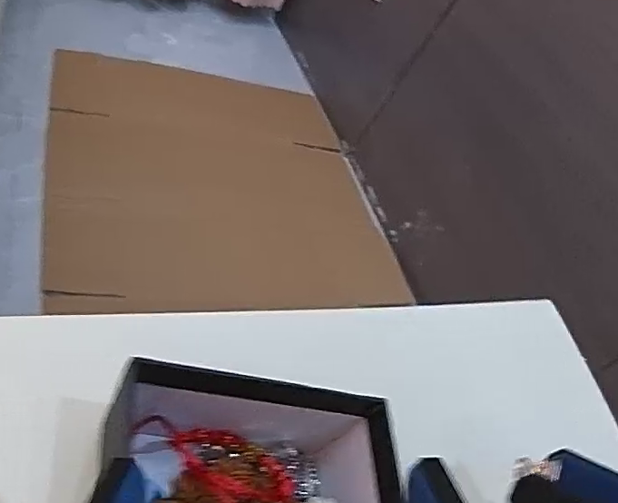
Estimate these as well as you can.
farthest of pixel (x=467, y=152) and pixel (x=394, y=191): pixel (x=394, y=191)
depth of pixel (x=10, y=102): 92.7 cm
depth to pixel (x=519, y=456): 30.8 cm
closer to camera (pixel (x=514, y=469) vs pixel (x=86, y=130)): pixel (x=514, y=469)
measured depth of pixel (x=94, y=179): 89.8 cm
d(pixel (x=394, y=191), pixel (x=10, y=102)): 78.2 cm
